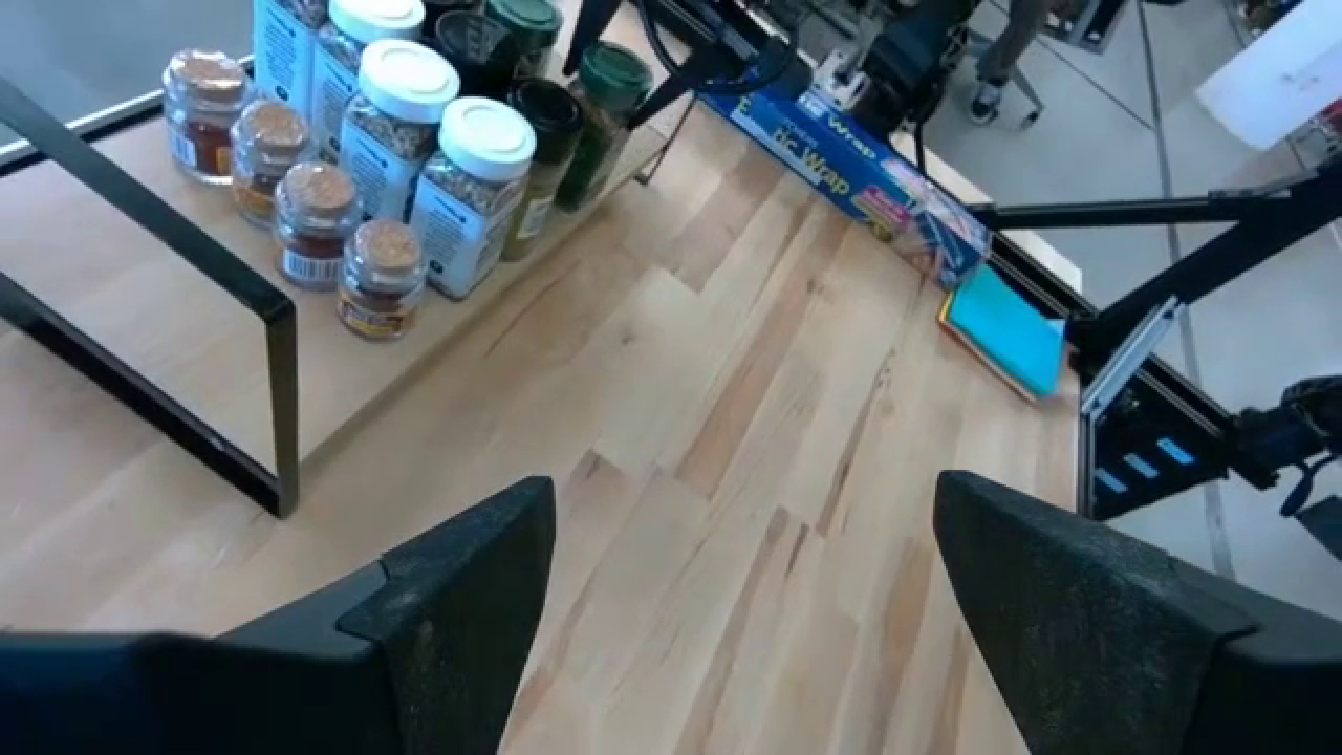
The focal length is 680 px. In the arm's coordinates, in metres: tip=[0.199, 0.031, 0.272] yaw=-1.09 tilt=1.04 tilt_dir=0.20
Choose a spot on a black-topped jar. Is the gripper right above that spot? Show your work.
Black-topped jar: pixel (542, 101)
Where the gripper would land: (440, 745)
Error right in the picture ≈ -0.030 m, after correcting for the viewing angle (in raw pixels, the point is right of the landing spot)
Error up in the picture ≈ 0.285 m
Picture right, in the arm's axes = (cos(yaw), sin(yaw)) = (cos(-1.09), sin(-1.09)) = (0.462, -0.887)
Picture up, in the arm's axes = (-sin(yaw), cos(yaw)) = (0.887, 0.462)
Move = error right × picture right + error up × picture up = -0.030 × (0.462, -0.887) + 0.285 × (0.887, 0.462) = (0.239, 0.158) m
New position = tip + move = (0.199, 0.031) + (0.239, 0.158) = (0.438, 0.189) m
Distance to move = √(0.239² + 0.158²) = 0.287 m
Lined up (within 0.02 m)? 0.287 ≥ 0.02, so no
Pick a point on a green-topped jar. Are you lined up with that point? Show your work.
Green-topped jar: pixel (613, 82)
Where the gripper would land: (440, 745)
Error right in the picture ≈ 0.007 m
Error up in the picture ≈ 0.320 m
Picture right, in the arm's axes = (cos(yaw), sin(yaw)) = (cos(-1.09), sin(-1.09)) = (0.462, -0.887)
Picture up, in the arm's axes = (-sin(yaw), cos(yaw)) = (0.887, 0.462)
Move = error right × picture right + error up × picture up = 0.007 × (0.462, -0.887) + 0.320 × (0.887, 0.462) = (0.287, 0.142) m
New position = tip + move = (0.199, 0.031) + (0.287, 0.142) = (0.486, 0.173) m
Distance to move = √(0.287² + 0.142²) = 0.320 m
Lined up (within 0.02 m)? 0.320 ≥ 0.02, so no
